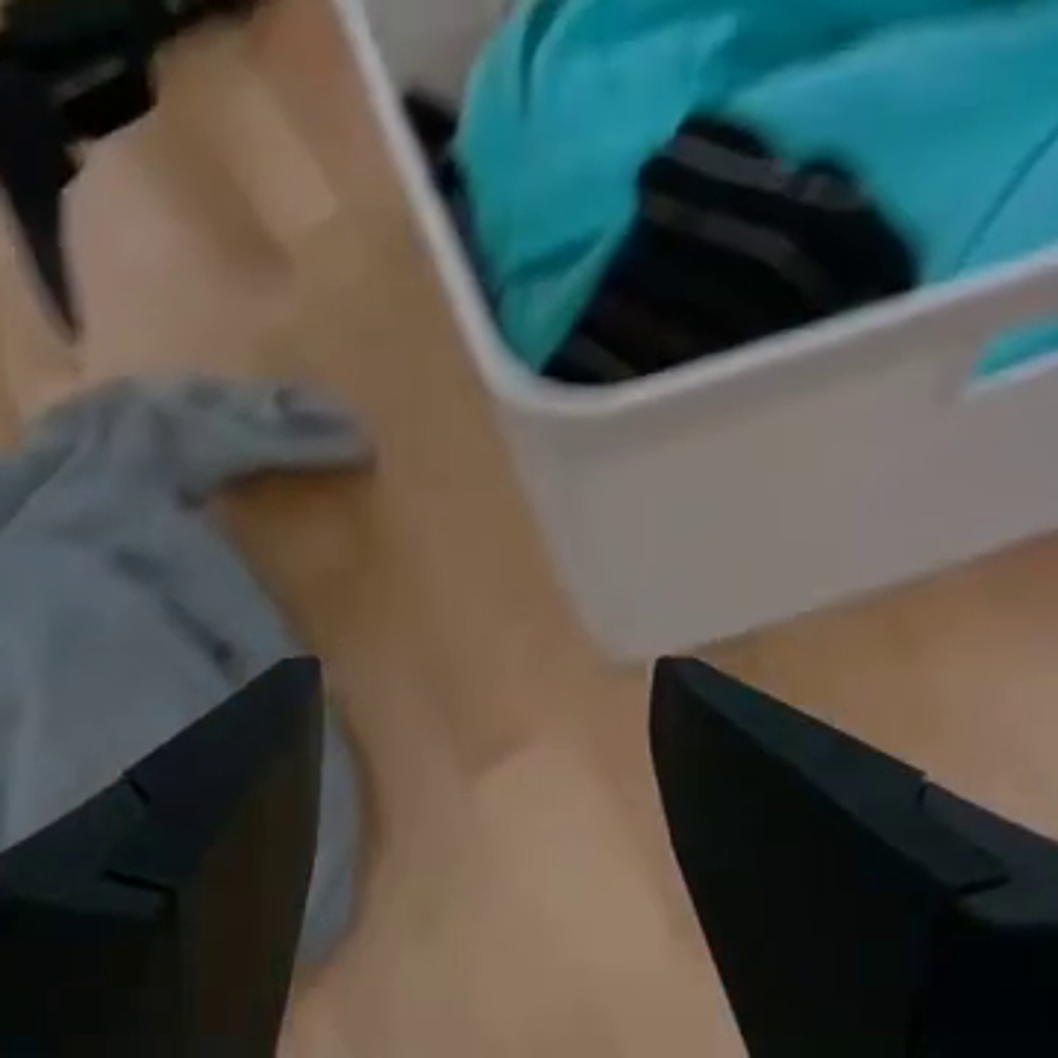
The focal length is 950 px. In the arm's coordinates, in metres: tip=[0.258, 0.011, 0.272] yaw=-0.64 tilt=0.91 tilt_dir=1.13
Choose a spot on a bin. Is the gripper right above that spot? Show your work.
Bin: pixel (859, 415)
Going straight down, the gripper lands at: (608, 959)
Offset right in the image ≈ 0.079 m
Offset up in the image ≈ 0.101 m
Image right, in the arm's axes = (cos(yaw), sin(yaw)) = (cos(-0.64), sin(-0.64)) = (0.802, -0.597)
Image up, in the arm's axes = (-sin(yaw), cos(yaw)) = (0.597, 0.802)
Move = offset right × image right + offset up × image up = 0.079 × (0.802, -0.597) + 0.101 × (0.597, 0.802) = (0.124, 0.034) m
New position = tip + move = (0.258, 0.011) + (0.124, 0.034) = (0.382, 0.045) m
Length of the move = √(0.124² + 0.034²) = 0.129 m
Lined up (within 0.02 m)? 0.129 ≥ 0.02, so no
